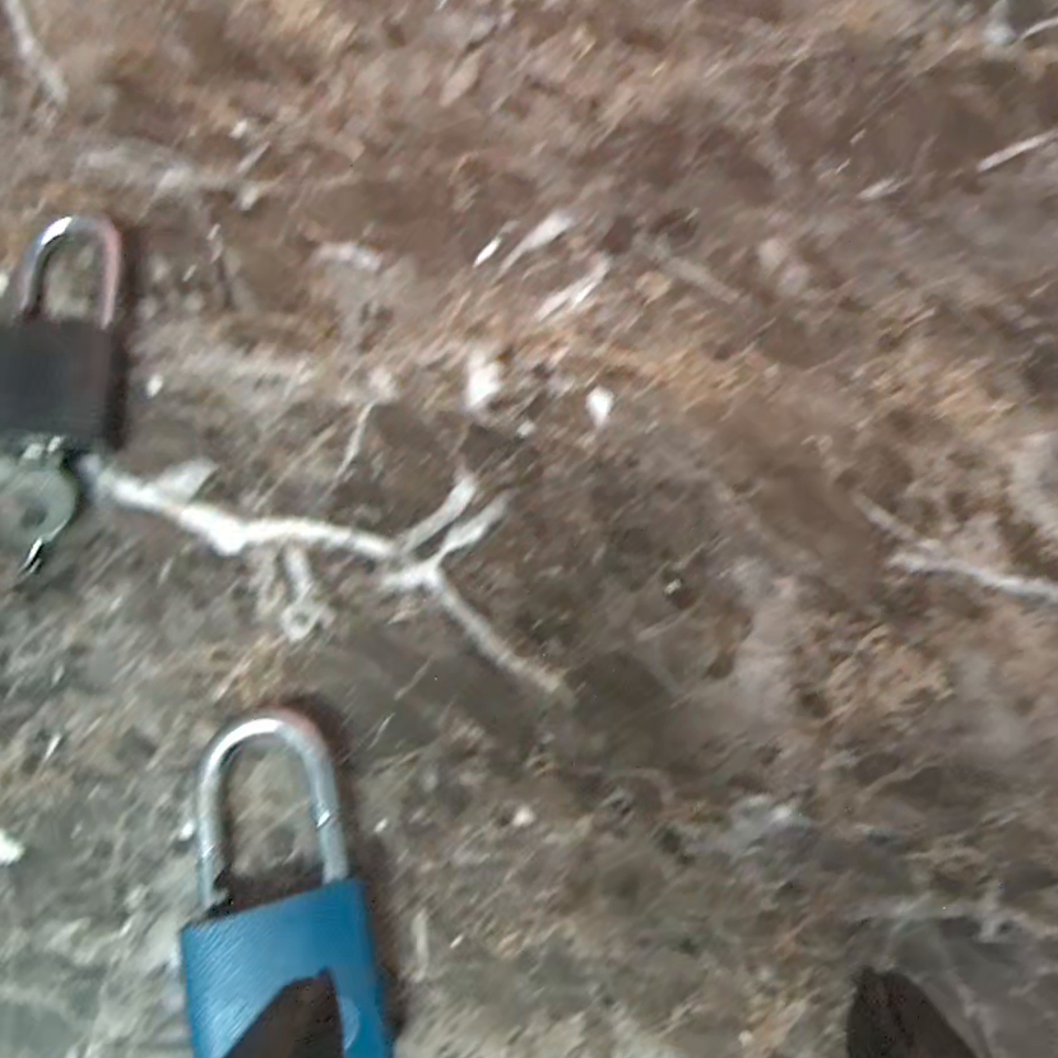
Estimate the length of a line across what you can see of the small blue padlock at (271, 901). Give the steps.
Real span ≈ 3.6 cm
Edge pixels: (199, 913), (361, 887)
Span in the image = √((361 − 199)² + (913 − 887)²) = 164 px
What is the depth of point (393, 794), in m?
0.193
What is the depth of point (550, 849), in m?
0.193
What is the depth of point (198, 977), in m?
0.170
